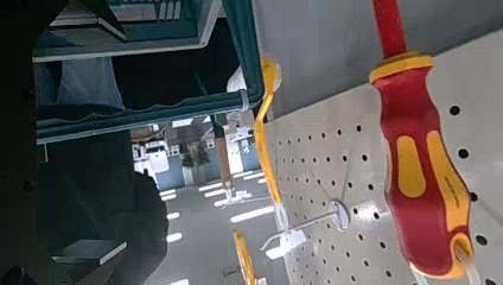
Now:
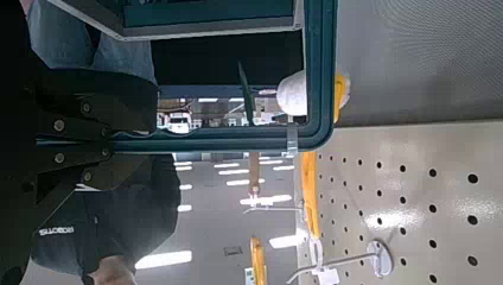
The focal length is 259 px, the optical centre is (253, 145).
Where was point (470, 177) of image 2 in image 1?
hidden
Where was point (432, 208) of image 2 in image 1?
[364, 157]
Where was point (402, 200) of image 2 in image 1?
[344, 158]
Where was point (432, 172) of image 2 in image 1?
[358, 128]
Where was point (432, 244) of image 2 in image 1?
[370, 187]
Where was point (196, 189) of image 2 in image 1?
[184, 216]
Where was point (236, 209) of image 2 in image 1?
[226, 228]
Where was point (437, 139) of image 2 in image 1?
[356, 100]
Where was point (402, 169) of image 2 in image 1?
[339, 132]
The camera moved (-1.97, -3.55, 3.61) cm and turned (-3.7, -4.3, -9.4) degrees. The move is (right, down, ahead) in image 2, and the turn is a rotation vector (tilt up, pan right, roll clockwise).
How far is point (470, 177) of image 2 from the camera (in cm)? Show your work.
Match in image 1: hidden, so can't triangulate
Estimated depth ≈ 17.7 cm
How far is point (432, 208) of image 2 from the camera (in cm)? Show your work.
Match in image 1: (364, 157)
Lens distortion: small
With the camera's turn undone = (364, 157) rotated by (3.7, 4.3, 9.4) degrees = (385, 161)
Parallax in x = 385 - 432 = -47 px
Pixels from centre = 385 - 253 = 132 px
Depth = (focal length * move right - pixels from centre * move ahead) / parallax = (259 * (-1.97) - 132 * 3.61) / (-47) = (-510.23 - 476.52) / (-47) = -986.75 / (-47) = 21.0 cm
